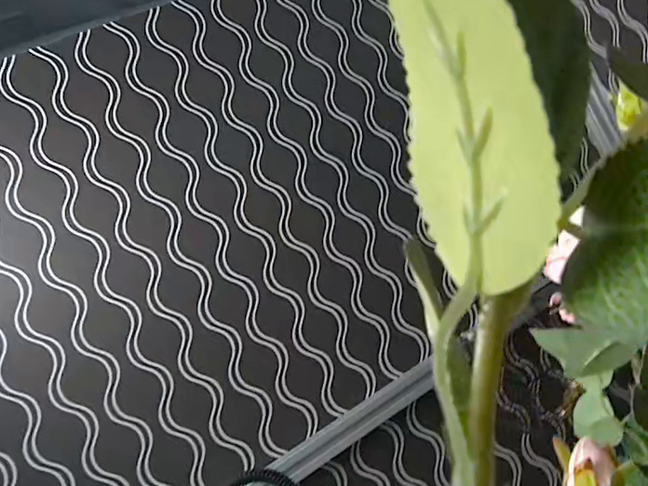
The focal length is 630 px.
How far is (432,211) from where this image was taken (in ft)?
0.291

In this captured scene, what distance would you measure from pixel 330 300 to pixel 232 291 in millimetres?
118

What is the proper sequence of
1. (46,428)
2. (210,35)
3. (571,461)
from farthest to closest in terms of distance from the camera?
(210,35) → (46,428) → (571,461)

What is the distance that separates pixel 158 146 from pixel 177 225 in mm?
93

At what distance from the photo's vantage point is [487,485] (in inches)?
3.48

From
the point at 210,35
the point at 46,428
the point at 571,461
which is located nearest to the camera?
the point at 571,461

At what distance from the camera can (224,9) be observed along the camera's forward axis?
84.6 cm

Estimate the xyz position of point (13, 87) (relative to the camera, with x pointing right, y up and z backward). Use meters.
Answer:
(-0.339, 0.172, -0.809)

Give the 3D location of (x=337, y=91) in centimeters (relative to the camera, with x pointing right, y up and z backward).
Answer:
(2.2, 19.4, -85.7)

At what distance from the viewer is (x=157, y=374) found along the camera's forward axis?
802mm

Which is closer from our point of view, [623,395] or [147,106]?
[623,395]

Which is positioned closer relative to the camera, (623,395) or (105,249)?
(623,395)

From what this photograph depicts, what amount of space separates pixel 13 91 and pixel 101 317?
261mm

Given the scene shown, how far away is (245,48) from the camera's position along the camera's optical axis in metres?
0.845

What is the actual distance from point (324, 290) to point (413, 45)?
0.756m

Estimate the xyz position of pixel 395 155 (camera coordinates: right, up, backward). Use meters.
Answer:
(0.101, 0.114, -0.861)

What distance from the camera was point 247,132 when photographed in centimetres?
83.6

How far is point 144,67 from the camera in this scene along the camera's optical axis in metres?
0.827

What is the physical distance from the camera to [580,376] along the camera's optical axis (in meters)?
0.316

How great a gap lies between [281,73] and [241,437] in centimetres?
42.7

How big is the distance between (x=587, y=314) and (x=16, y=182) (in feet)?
2.648

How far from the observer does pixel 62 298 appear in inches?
31.40
